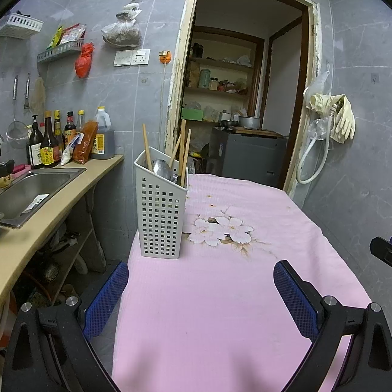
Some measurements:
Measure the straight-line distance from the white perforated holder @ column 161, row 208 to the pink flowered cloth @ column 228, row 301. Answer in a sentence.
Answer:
The actual distance between the white perforated holder @ column 161, row 208 and the pink flowered cloth @ column 228, row 301 is close to 6.8 in.
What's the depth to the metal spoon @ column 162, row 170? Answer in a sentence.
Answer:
In camera coordinates, the metal spoon @ column 162, row 170 has a depth of 13.2 in.
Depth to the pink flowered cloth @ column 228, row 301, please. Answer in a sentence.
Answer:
Relative to the camera, the pink flowered cloth @ column 228, row 301 sits at a depth of 9.5 in.
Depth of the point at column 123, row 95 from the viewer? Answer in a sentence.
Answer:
The estimated depth of the point at column 123, row 95 from the camera is 29.3 in.
